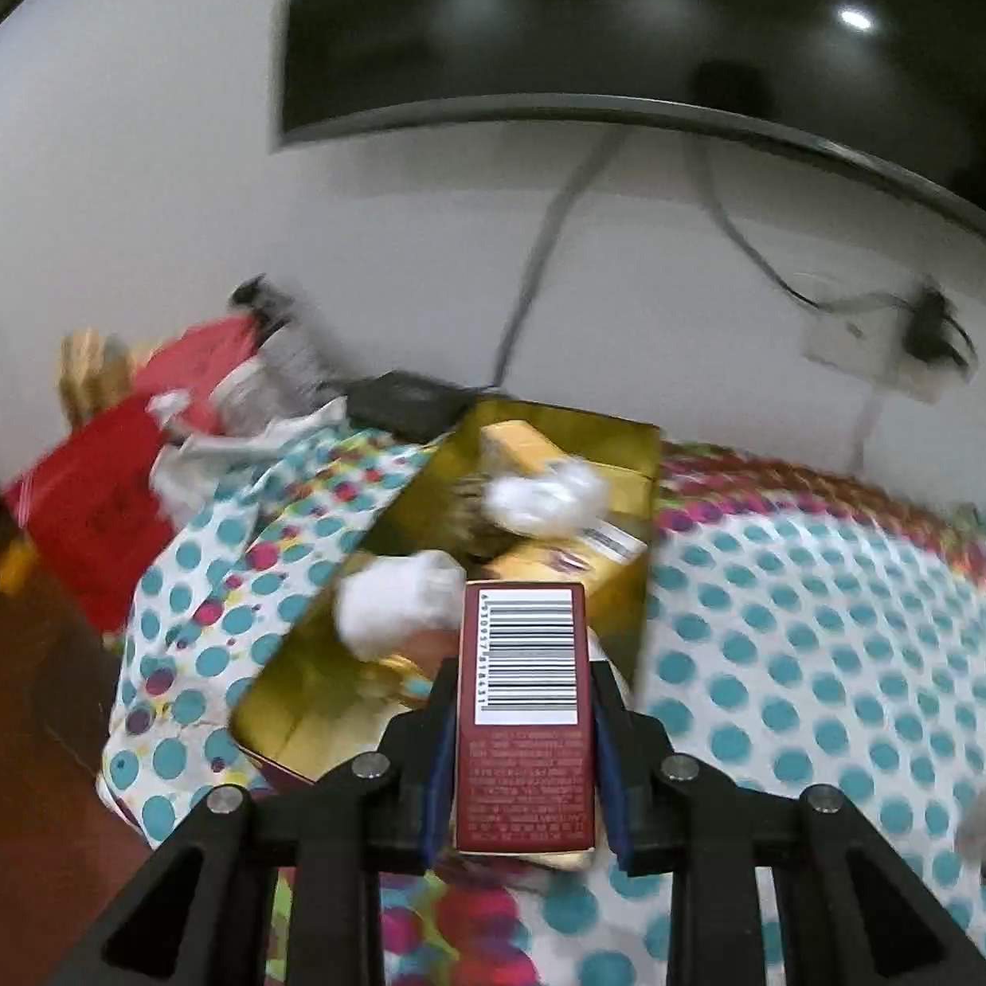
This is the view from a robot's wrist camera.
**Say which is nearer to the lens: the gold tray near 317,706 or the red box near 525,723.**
The red box.

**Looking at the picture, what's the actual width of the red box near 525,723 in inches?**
1.1 inches.

